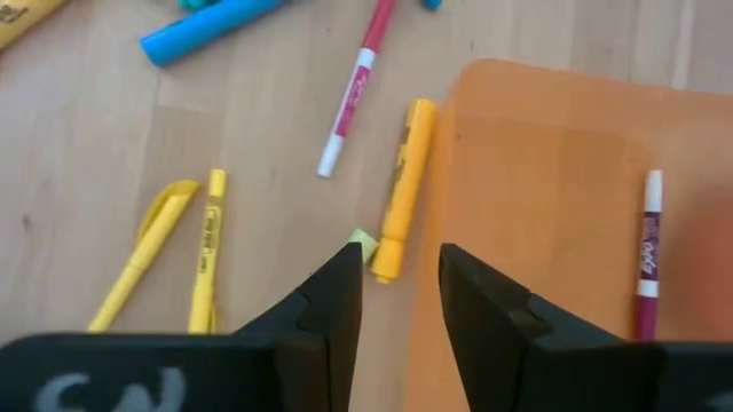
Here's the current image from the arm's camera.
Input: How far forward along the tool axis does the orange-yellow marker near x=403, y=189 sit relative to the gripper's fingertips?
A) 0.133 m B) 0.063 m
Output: A)
